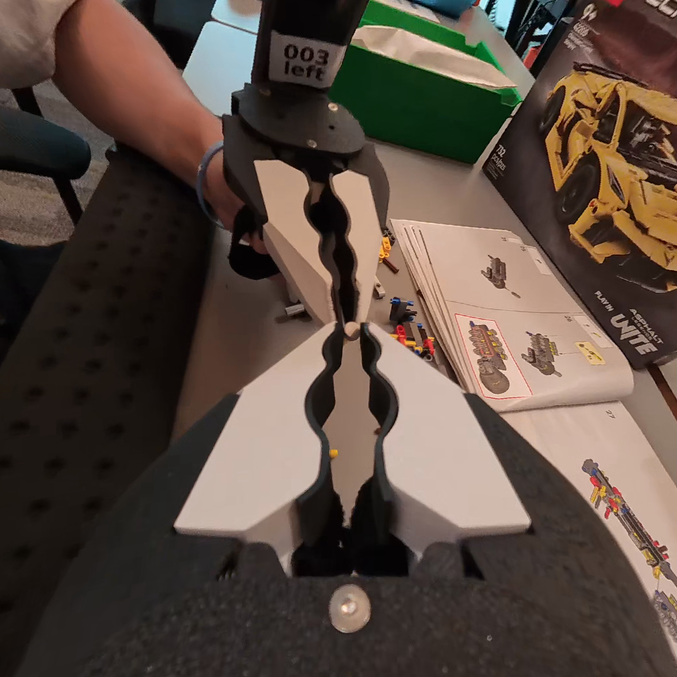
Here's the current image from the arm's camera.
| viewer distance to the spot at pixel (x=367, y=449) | 0.27 metres |
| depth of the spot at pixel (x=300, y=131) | 0.21 metres |
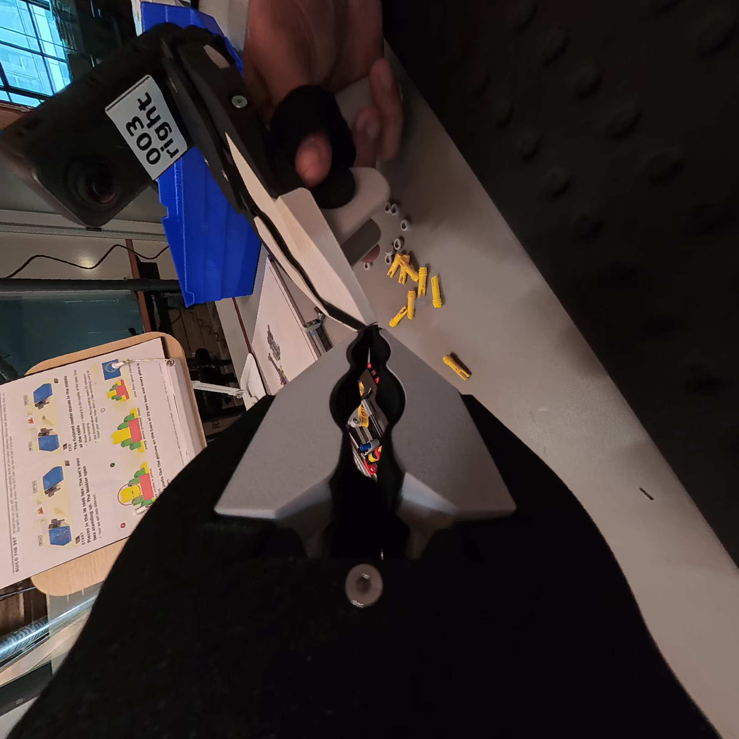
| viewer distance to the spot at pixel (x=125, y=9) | 4.08 metres |
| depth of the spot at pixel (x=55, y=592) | 0.40 metres |
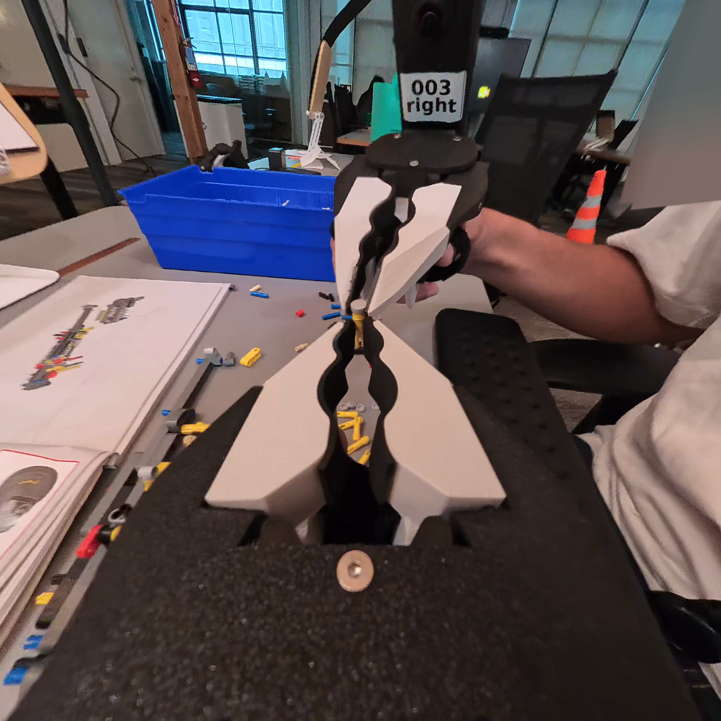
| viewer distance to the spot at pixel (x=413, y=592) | 0.05 metres |
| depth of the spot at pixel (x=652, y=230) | 0.29 metres |
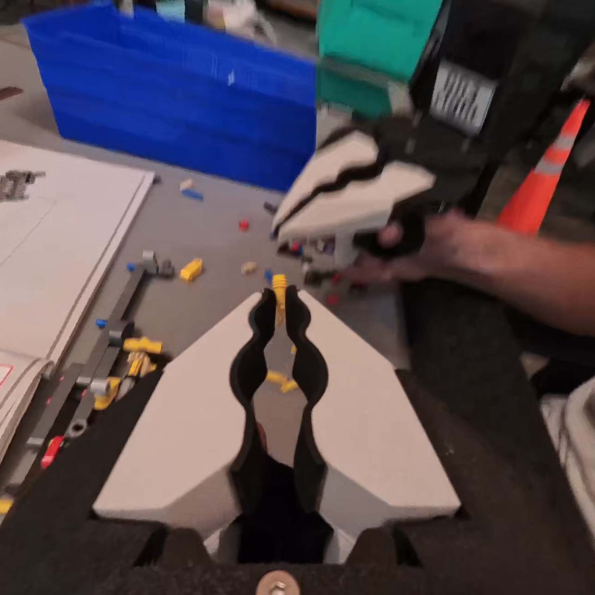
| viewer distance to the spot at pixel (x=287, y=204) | 0.20 metres |
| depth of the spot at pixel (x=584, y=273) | 0.35 metres |
